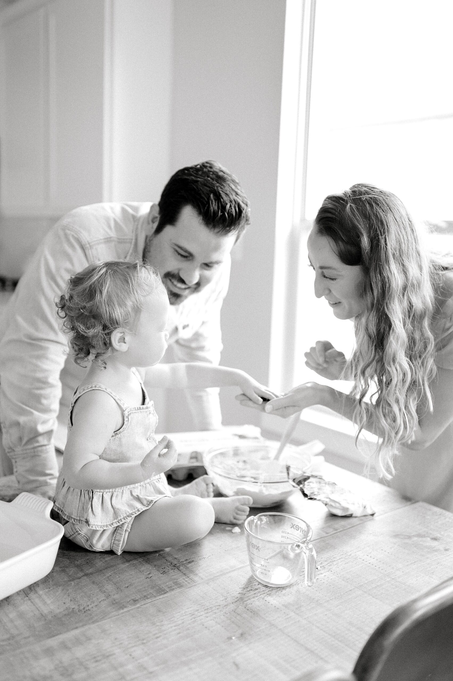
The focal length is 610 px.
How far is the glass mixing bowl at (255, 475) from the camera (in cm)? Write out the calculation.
Endpoints: (207, 474), (288, 474)
True size ≈ 18.5 cm
Size in pixels = 288 − 207 = 81 px
Distance = focal length × true size ÷ size in pixels = 610 × 18.5 ÷ 81 = 139.3 cm
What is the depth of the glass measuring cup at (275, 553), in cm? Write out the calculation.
Endpoints: (279, 513), (279, 586)
True size ≈ 12.5 cm
Size in pixels = 586 − 513 = 73 px
Distance = focal length × true size ÷ size in pixels = 610 × 12.5 ÷ 73 = 104.5 cm
